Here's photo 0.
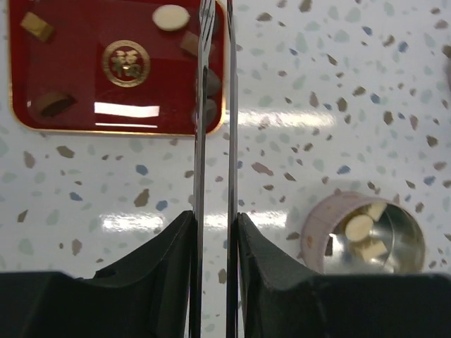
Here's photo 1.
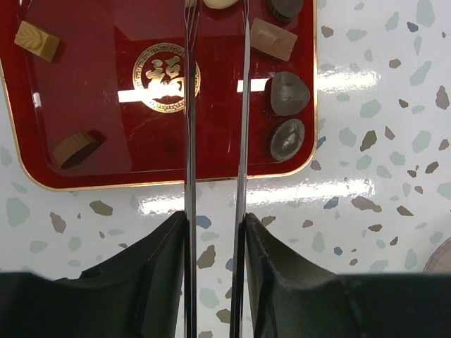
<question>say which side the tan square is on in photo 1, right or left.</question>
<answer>left</answer>
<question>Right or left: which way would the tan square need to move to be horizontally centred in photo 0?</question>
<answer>right</answer>
